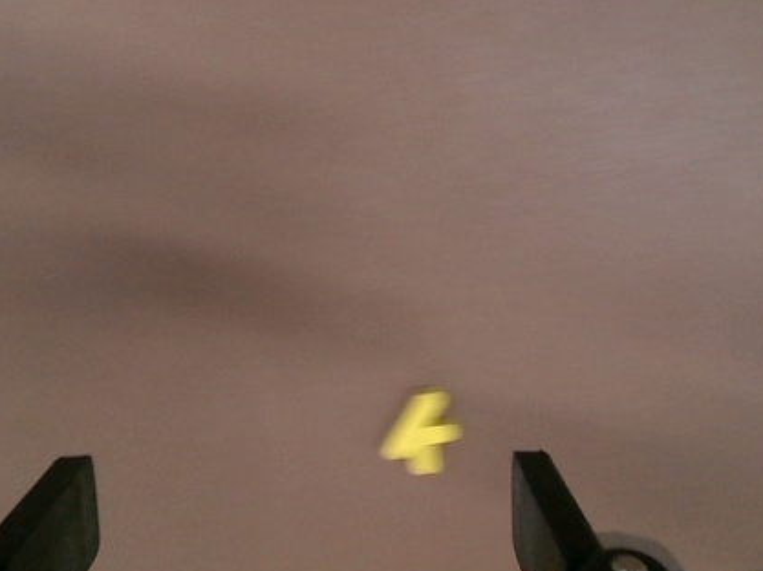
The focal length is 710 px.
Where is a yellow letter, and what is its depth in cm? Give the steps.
Location: (421, 432)
Edges: (406, 465), (447, 393)
Size in the image = √((447 − 406)² + (465 − 393)²) = 83 px
True size ≈ 3.7 cm
Depth = focal length × true size ÷ size in the image = 710 × 3.7 ÷ 83 = 31.7 cm
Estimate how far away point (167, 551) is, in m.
0.320
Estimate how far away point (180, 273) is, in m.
0.299
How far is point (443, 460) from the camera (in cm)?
30.8
